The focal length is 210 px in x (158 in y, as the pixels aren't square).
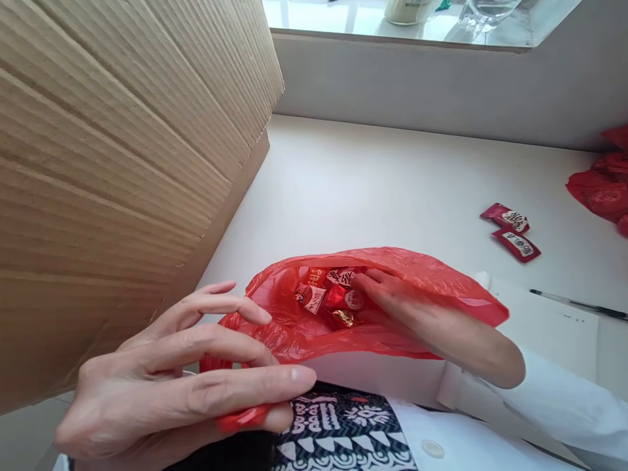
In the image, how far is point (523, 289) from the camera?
32.5 centimetres

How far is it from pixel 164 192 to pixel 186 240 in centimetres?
5.0

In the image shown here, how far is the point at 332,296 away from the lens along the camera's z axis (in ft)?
0.91

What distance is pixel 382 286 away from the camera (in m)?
0.21

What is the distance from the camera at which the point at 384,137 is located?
441 mm

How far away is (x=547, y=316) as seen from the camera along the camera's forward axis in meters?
0.31

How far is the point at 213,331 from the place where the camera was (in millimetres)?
92

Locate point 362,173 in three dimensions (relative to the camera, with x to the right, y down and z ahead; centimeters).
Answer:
(9.7, -17.0, 43.3)

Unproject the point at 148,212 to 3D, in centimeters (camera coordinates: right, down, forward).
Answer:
(-10.9, -2.0, 12.8)

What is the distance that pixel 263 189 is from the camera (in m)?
0.42

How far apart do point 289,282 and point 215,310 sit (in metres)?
0.14

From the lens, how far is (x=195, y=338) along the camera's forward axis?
0.09 metres

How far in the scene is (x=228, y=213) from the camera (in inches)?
12.63

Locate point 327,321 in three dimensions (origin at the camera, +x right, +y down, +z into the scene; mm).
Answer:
(16, 150, 273)

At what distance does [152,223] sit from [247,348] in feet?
0.39
